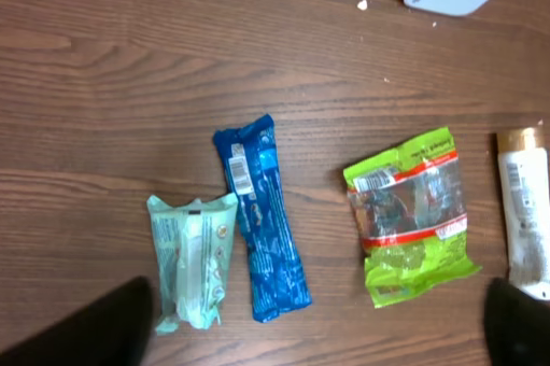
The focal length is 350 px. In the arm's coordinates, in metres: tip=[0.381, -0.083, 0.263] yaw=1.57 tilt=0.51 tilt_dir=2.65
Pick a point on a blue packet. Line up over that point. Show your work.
Blue packet: pixel (245, 144)
Where the gripper would land: (245, 206)
Gap right in the picture ≈ 0.000 m
Gap up in the picture ≈ 0.058 m
Picture right, in the arm's axes = (cos(yaw), sin(yaw)) = (cos(1.57), sin(1.57)) = (0.001, 1.000)
Picture up, in the arm's axes = (-sin(yaw), cos(yaw)) = (-1.000, 0.001)
Move = gap right × picture right + gap up × picture up = 0.000 × (0.001, 1.000) + 0.058 × (-1.000, 0.001) = (-0.058, 0.000) m
Target = tip + move = (0.381, -0.083) + (-0.058, 0.000) = (0.323, -0.083) m
Length of the move = √((-0.058)² + 0.000²) = 0.058 m
Lined up to begin with (within 0.02 m)? 0.058 ≥ 0.02, so no
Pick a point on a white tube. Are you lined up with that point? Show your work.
White tube: pixel (535, 278)
Where the gripper would land: (245, 206)
Gap right in the picture ≈ 0.324 m
Gap up in the picture ≈ -0.086 m
Picture right, in the arm's axes = (cos(yaw), sin(yaw)) = (cos(1.57), sin(1.57)) = (0.001, 1.000)
Picture up, in the arm's axes = (-sin(yaw), cos(yaw)) = (-1.000, 0.001)
Move = gap right × picture right + gap up × picture up = 0.324 × (0.001, 1.000) + (-0.086) × (-1.000, 0.001) = (0.086, 0.324) m
Target = tip + move = (0.381, -0.083) + (0.086, 0.324) = (0.467, 0.241) m
Length of the move = √(0.086² + 0.324²) = 0.335 m
Lined up (within 0.02 m)? 0.335 ≥ 0.02, so no
